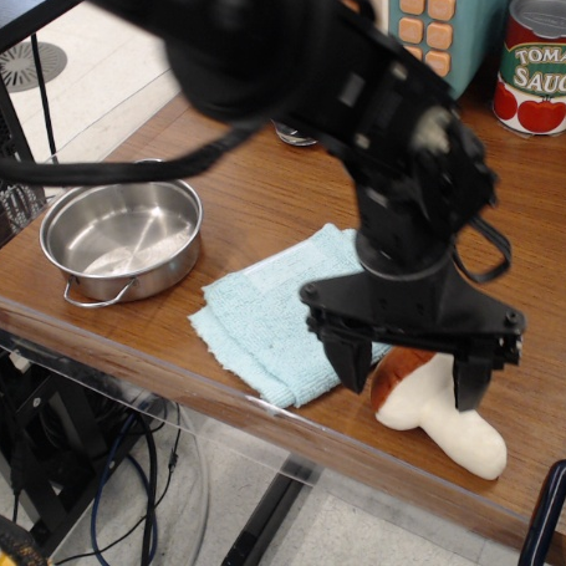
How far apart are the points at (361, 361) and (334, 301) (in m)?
0.048
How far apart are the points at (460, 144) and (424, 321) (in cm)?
9.6
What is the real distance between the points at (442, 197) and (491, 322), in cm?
8.6
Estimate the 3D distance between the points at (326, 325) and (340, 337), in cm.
0.9
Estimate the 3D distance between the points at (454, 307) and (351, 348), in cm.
5.3
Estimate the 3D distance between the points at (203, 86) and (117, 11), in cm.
3.1
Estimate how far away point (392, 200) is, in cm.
26.7
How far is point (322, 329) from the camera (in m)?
0.349
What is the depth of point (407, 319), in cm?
32.4
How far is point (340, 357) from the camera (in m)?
0.356
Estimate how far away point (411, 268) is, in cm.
28.9
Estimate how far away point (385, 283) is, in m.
0.293
